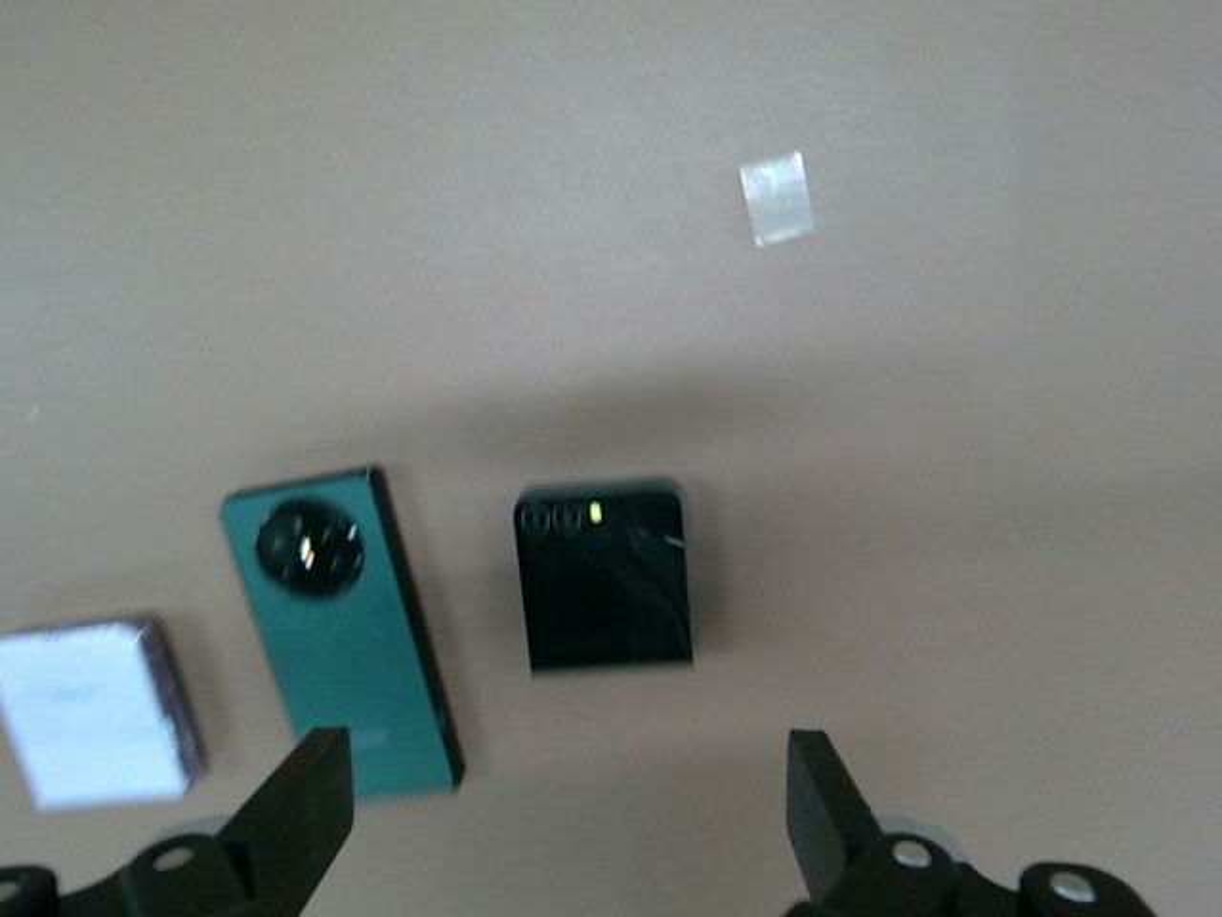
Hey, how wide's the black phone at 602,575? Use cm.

6.9

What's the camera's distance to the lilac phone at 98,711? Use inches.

13.2

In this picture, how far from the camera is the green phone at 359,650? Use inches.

13.0

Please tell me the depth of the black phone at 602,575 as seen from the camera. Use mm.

311

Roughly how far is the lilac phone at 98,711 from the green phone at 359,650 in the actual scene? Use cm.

12.6

